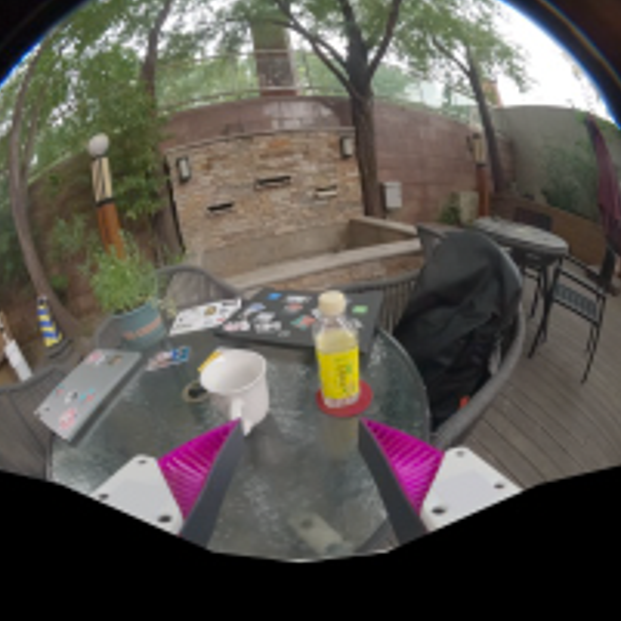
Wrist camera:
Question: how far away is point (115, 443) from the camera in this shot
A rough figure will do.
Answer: The depth is 39 centimetres.

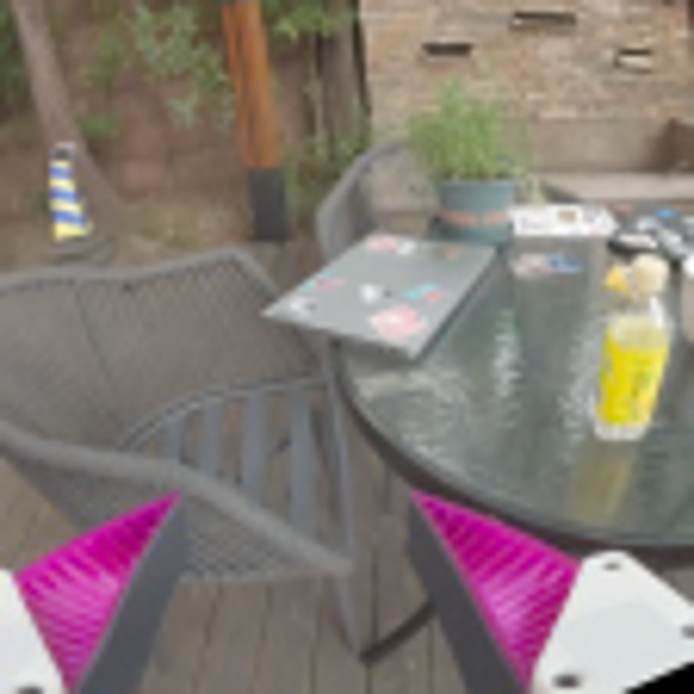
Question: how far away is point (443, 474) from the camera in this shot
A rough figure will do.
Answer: The depth is 46 centimetres.

